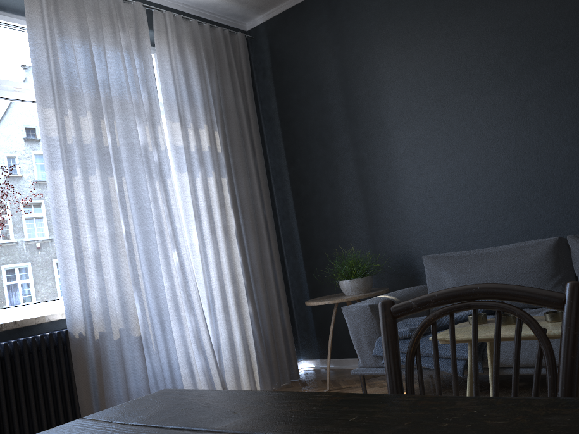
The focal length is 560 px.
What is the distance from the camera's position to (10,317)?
317 cm

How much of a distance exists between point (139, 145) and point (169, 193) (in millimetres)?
357

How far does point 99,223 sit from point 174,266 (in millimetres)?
549

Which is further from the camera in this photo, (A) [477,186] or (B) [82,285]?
(A) [477,186]

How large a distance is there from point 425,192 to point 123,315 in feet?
7.09

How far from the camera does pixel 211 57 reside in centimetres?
422

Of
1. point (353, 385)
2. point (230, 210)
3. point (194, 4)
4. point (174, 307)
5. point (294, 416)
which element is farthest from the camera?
point (194, 4)

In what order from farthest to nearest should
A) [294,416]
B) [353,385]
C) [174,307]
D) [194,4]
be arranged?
[194,4], [353,385], [174,307], [294,416]

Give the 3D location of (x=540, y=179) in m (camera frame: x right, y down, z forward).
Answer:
(1.54, -0.23, 3.43)

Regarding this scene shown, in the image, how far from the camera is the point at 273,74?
4.75m

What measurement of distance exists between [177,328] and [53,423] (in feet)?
2.91

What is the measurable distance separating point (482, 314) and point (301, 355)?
8.87 feet

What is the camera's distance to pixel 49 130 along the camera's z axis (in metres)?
3.15

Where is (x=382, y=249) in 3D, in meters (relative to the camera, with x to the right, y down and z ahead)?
(0.69, 0.24, 4.15)

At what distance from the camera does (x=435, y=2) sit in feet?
12.5

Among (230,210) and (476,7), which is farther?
(230,210)

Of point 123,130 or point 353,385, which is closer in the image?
point 123,130

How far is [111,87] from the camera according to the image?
353 cm

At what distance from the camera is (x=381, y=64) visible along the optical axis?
4097 millimetres

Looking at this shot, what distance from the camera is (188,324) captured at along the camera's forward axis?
362 cm

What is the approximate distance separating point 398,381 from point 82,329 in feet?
8.51

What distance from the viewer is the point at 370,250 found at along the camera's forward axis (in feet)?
13.9

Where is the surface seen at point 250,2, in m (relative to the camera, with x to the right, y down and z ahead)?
(-0.31, -1.72, 4.52)
